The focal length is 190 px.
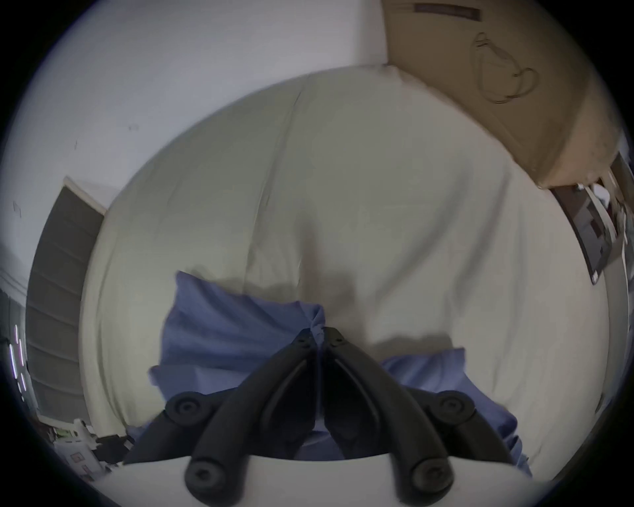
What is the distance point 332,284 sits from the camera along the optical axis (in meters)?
0.14

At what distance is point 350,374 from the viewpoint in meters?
0.07

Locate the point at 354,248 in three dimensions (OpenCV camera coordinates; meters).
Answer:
(0.031, -0.005, 0.151)

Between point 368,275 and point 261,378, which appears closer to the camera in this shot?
point 261,378

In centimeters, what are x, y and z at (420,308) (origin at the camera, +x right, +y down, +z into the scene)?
(7.6, 4.0, 12.1)

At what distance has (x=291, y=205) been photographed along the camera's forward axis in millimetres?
184

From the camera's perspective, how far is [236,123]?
0.33 metres

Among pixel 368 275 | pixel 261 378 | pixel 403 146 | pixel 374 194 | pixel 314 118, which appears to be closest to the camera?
pixel 261 378

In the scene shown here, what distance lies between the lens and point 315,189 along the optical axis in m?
0.18

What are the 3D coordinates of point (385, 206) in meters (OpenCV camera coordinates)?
(0.062, -0.043, 0.160)

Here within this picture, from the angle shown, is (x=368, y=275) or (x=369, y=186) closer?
(x=368, y=275)

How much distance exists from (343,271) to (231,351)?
118mm

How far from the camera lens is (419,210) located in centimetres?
15.1

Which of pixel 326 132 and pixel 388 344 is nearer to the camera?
pixel 388 344

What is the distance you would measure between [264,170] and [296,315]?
0.18 meters

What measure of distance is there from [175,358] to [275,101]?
518mm

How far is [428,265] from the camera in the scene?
0.13 metres

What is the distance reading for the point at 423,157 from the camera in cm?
17.5

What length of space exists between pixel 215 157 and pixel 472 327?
0.42 meters

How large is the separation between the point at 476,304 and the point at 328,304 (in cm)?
12.0

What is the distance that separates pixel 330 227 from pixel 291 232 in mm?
36

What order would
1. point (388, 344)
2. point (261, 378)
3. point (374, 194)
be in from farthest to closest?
point (374, 194) > point (388, 344) > point (261, 378)

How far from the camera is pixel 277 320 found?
0.14 meters
